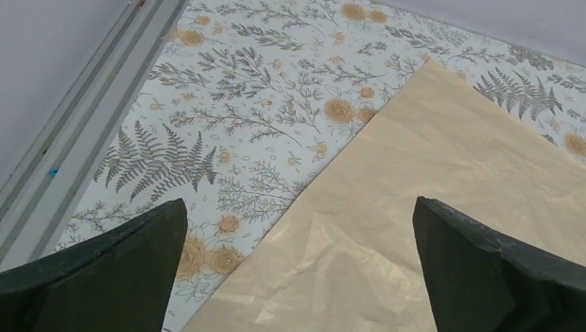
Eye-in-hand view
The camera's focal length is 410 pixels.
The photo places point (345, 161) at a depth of 19.3 inches.
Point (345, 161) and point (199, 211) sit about 7.1 inches from each other.
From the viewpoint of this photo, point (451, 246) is 4.4 inches away.
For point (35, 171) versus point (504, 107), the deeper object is point (504, 107).
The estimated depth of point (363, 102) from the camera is 21.4 inches.
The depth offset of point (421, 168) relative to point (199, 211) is 2.8 inches.
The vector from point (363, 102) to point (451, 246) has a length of 17.7 inches.
